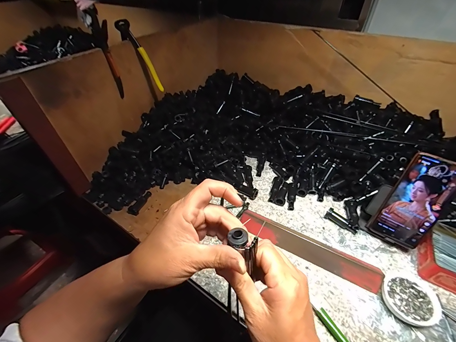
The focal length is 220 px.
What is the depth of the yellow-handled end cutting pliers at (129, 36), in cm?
52.3
